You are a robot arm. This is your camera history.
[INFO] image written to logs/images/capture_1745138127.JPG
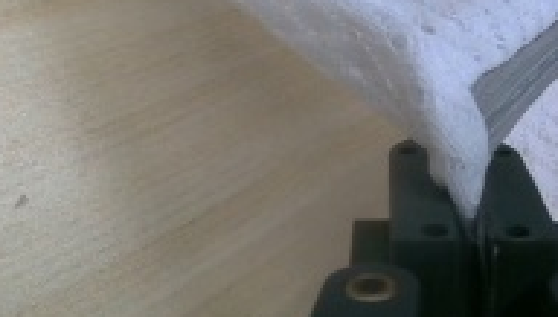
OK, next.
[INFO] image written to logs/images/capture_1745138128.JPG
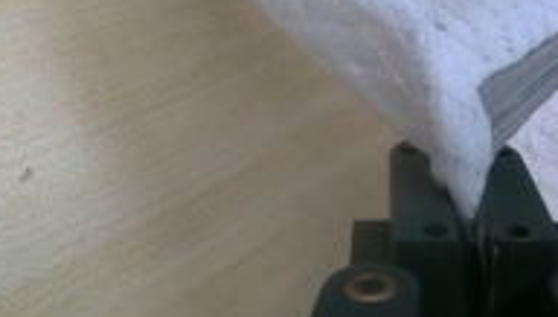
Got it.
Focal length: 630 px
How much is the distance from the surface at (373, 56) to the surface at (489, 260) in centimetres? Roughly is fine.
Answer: 4 centimeters
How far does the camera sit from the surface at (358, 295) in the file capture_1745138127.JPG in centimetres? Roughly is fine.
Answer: 7 centimeters
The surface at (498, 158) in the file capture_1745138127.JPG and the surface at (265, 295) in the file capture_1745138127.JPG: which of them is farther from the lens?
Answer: The surface at (265, 295) in the file capture_1745138127.JPG
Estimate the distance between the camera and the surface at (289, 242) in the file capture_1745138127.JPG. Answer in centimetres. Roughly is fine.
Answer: 13 centimeters
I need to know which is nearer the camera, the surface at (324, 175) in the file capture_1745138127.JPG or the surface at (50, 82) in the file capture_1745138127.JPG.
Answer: The surface at (50, 82) in the file capture_1745138127.JPG
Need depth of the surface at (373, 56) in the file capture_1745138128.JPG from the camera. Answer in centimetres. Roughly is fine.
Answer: 10 centimeters
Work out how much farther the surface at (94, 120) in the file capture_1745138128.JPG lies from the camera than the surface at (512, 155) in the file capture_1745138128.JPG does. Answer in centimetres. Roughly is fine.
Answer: 2 centimeters
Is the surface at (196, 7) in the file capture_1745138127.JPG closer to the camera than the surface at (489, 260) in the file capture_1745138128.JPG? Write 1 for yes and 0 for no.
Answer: 0
